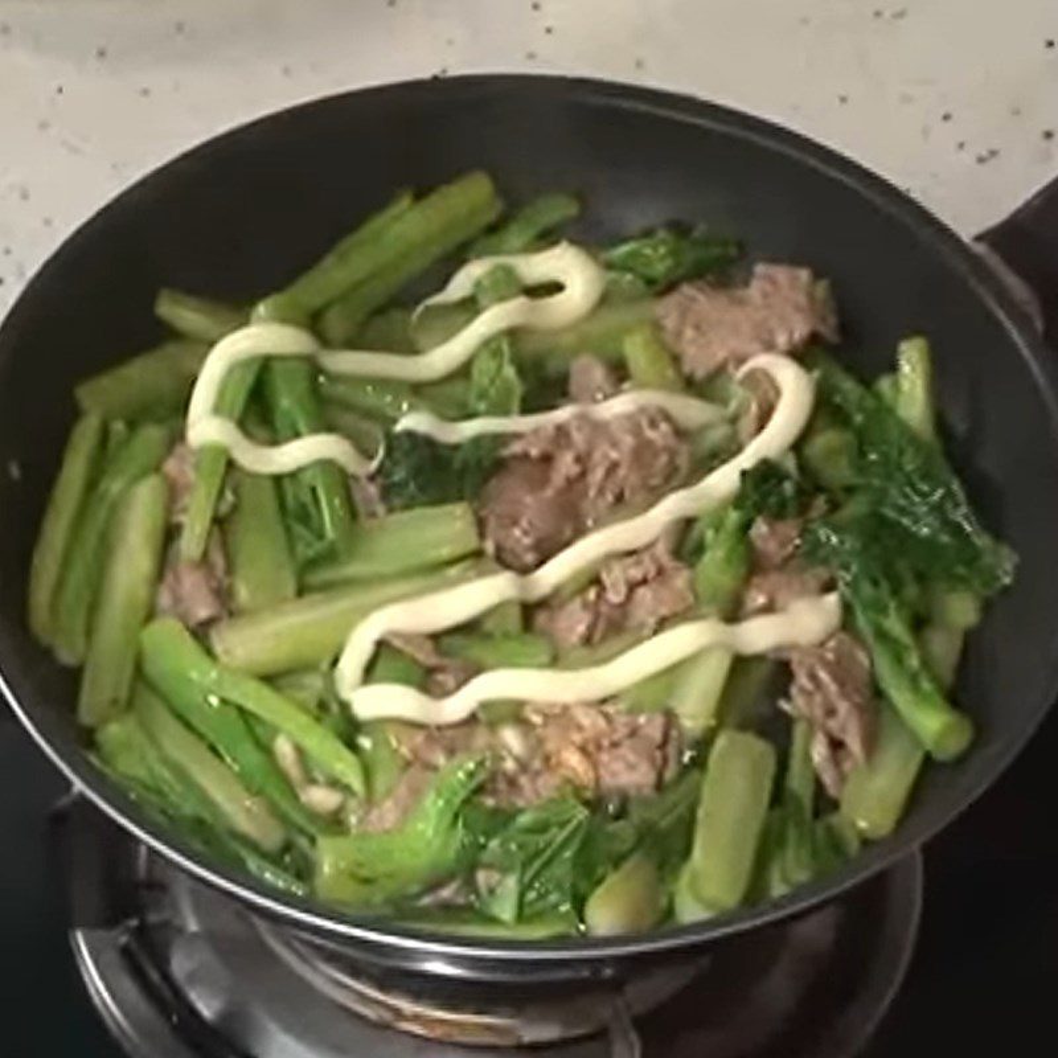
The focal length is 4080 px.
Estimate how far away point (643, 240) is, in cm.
112.4
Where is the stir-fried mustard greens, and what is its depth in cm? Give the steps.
Pixel: (517, 575)
Edges: (35, 556), (1000, 589)
Size in the image = sqrt((1000 - 35)^2 + (589 - 556)^2) = 966 px
True size: about 24.8 cm
Depth = focal length * true size / size in the image = 4080 * 24.8 / 966 = 104.7 cm
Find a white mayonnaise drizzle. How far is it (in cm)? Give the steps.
Pixel: (607, 673)
Edges: (361, 717), (837, 618)
Size in the image = sqrt((837 - 361)^2 + (717 - 618)^2) = 486 px
True size: about 12.2 cm
Depth = focal length * true size / size in the image = 4080 * 12.2 / 486 = 102.4 cm
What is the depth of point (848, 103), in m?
1.204
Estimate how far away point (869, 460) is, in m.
1.081
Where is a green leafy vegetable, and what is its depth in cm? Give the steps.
Pixel: (914, 493)
Edges: (819, 356), (988, 594)
Size in the image = sqrt((988 - 819)^2 + (594 - 356)^2) = 292 px
True size: about 7.7 cm
Depth = focal length * true size / size in the image = 4080 * 7.7 / 292 = 107.6 cm
